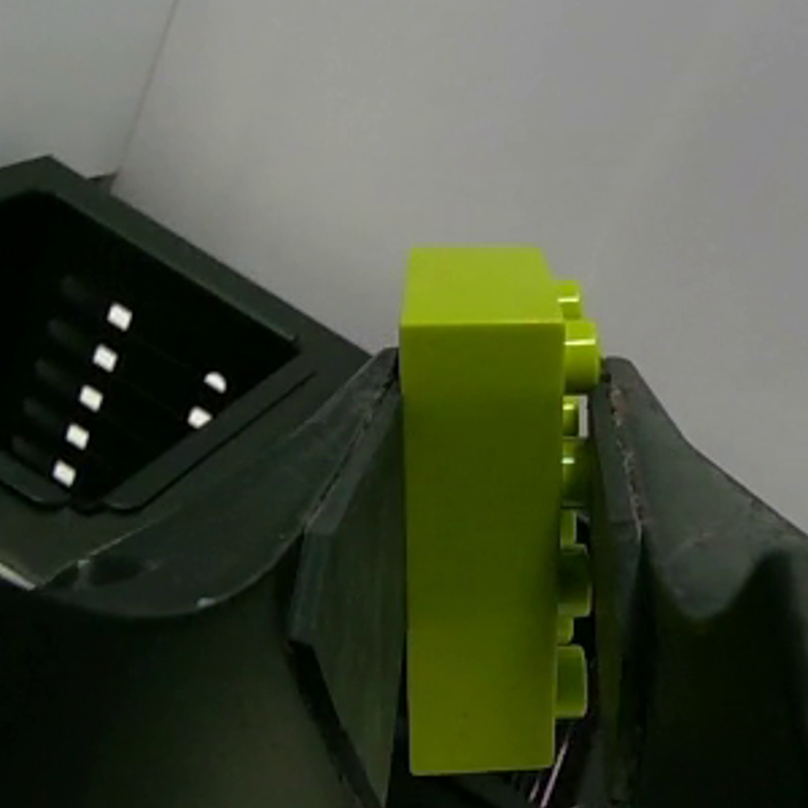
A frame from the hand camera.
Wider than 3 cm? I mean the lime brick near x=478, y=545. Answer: No
